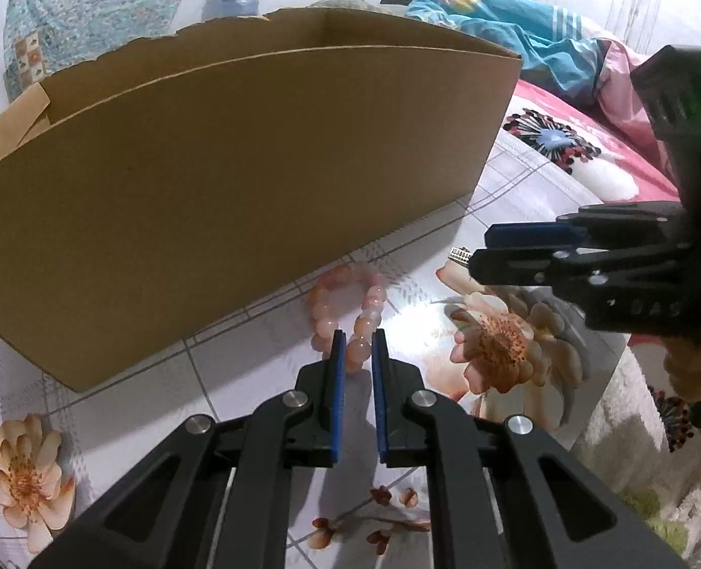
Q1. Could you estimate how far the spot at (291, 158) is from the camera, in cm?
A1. 10.0 centimeters.

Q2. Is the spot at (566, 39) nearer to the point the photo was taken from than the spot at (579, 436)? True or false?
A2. False.

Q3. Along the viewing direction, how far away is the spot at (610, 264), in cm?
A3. 8.8 centimeters.

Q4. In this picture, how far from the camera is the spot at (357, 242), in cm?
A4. 17.2 centimeters.

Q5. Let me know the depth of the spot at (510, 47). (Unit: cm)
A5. 44.9 centimeters.

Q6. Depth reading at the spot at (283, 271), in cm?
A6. 14.8 centimeters.

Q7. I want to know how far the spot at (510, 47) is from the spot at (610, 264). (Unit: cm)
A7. 65.1 centimeters.

